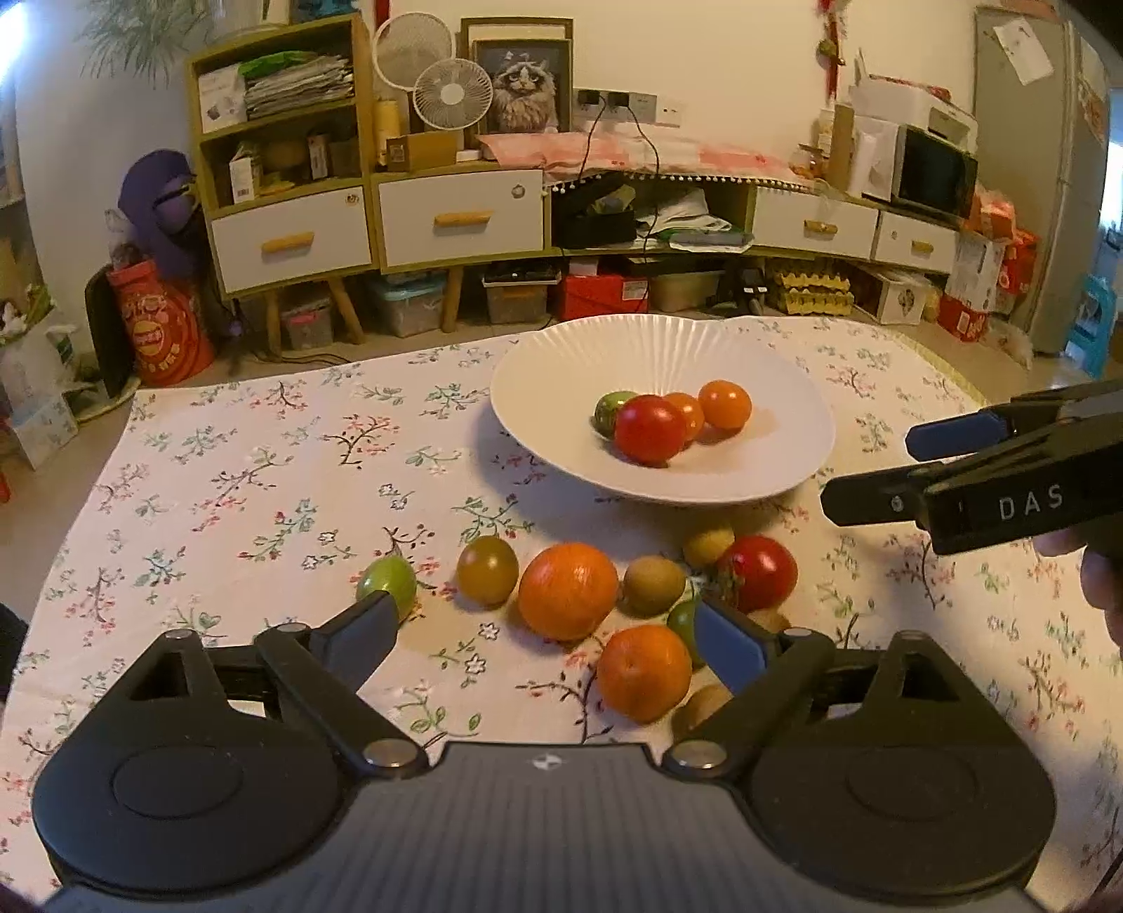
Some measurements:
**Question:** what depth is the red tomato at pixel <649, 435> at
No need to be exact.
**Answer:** Approx. 28 cm.

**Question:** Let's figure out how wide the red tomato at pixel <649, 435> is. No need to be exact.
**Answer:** Approx. 4 cm.

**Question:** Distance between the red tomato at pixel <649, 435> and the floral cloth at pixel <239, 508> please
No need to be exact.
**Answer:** Approx. 25 cm.

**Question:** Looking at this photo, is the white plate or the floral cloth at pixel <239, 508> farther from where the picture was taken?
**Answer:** The white plate.

